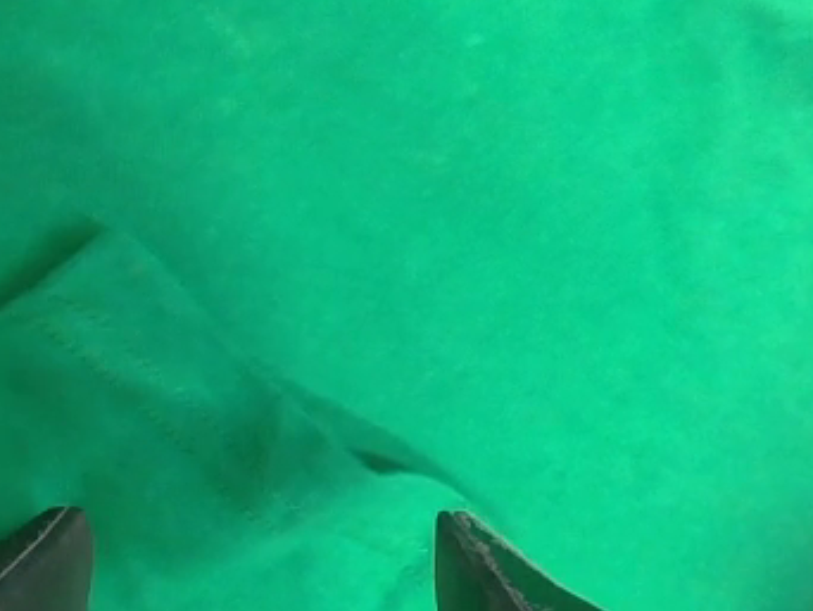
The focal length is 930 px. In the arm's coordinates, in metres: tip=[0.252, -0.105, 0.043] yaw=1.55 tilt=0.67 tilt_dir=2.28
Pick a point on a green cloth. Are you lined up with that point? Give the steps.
Green cloth: at (276, 179)
Where the gripper would land, going straight down: (177, 446)
Offset right in the image ≈ 0.023 m
Offset up in the image ≈ 0.046 m
Image right, in the arm's axes = (cos(yaw), sin(yaw)) = (cos(1.55), sin(1.55)) = (0.021, 1.000)
Image up, in the arm's axes = (-sin(yaw), cos(yaw)) = (-1.000, 0.021)
Move = offset right × image right + offset up × image up = 0.023 × (0.021, 1.000) + 0.046 × (-1.000, 0.021) = (-0.046, 0.024) m
Goal = tip + move = (0.252, -0.105) + (-0.046, 0.024) = (0.206, -0.081) m
Distance to move = √((-0.046)² + 0.024²) = 0.052 m
Lined up (within 0.02 m)? 0.052 ≥ 0.02, so no
